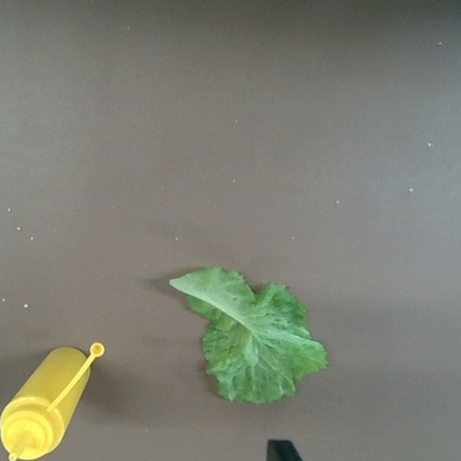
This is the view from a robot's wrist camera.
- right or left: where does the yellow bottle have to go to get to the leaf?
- Right.
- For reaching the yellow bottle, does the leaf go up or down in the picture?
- Down.
